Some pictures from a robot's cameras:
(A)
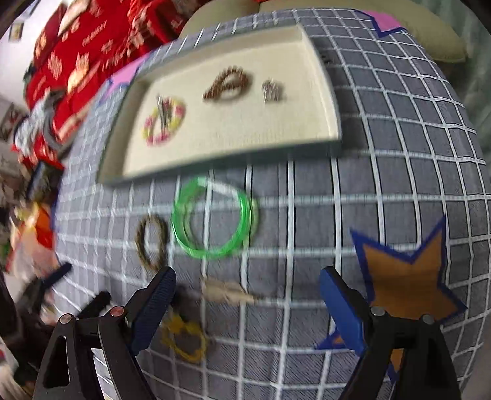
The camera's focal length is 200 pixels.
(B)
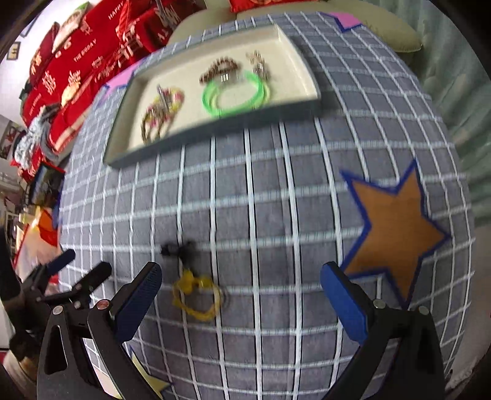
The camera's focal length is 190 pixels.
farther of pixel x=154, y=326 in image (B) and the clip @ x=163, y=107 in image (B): clip @ x=163, y=107 in image (B)
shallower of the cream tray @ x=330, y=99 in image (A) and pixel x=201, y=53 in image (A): cream tray @ x=330, y=99 in image (A)
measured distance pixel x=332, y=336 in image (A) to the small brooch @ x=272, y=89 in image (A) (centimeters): 24
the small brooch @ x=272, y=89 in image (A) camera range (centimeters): 20
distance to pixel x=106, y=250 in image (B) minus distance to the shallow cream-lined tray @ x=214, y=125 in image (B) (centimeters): 4
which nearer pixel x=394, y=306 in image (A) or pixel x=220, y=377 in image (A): pixel x=394, y=306 in image (A)
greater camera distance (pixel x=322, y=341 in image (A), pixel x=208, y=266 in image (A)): pixel x=208, y=266 in image (A)
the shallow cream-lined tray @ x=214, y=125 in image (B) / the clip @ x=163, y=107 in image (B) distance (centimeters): 12
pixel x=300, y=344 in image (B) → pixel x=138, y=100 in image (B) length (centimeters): 43
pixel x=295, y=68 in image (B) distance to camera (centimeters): 19
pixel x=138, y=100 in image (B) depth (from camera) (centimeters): 27
